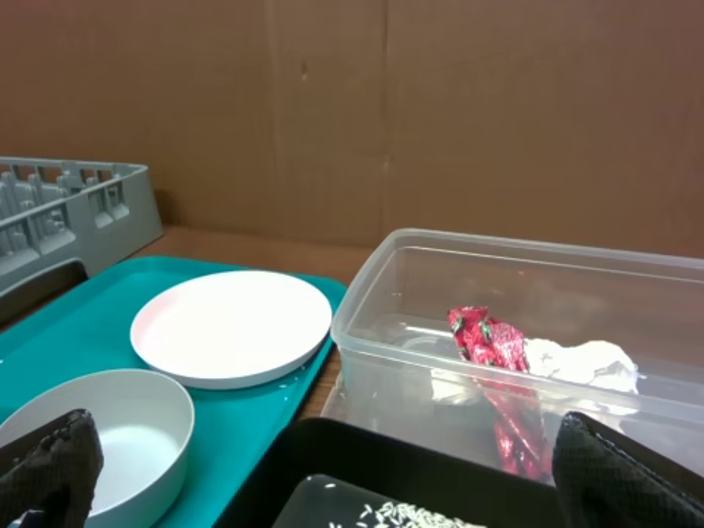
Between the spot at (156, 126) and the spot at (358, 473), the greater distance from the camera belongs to the spot at (156, 126).
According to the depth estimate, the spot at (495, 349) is 37 centimetres from the camera.
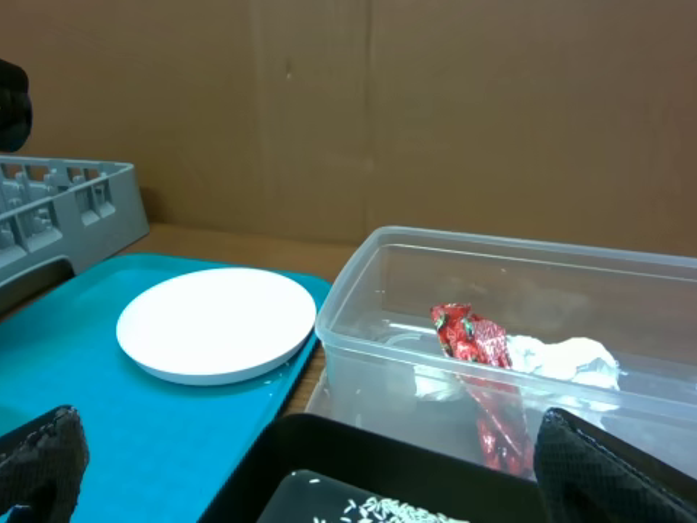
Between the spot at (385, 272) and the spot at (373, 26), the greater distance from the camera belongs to the spot at (373, 26).
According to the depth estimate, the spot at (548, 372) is 35 centimetres from the camera.
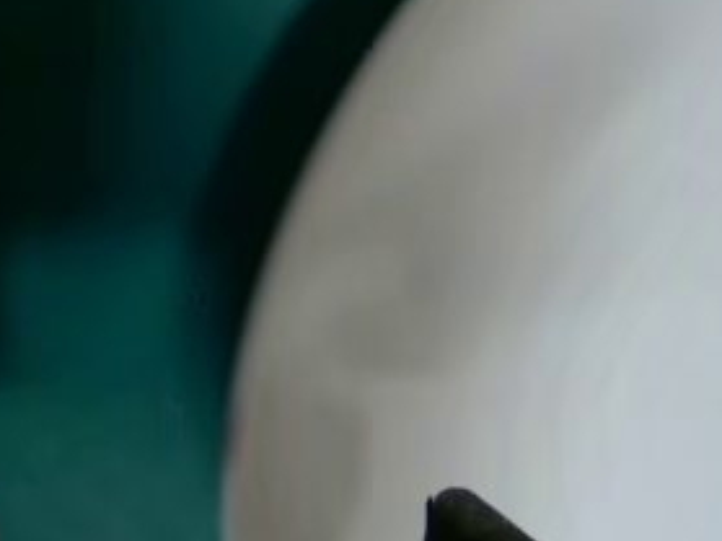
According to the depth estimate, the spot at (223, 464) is 12 centimetres from the camera.
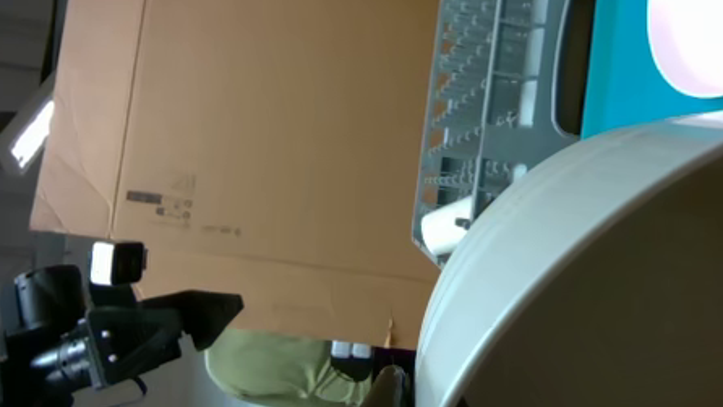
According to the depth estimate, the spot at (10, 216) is 327 centimetres from the camera.
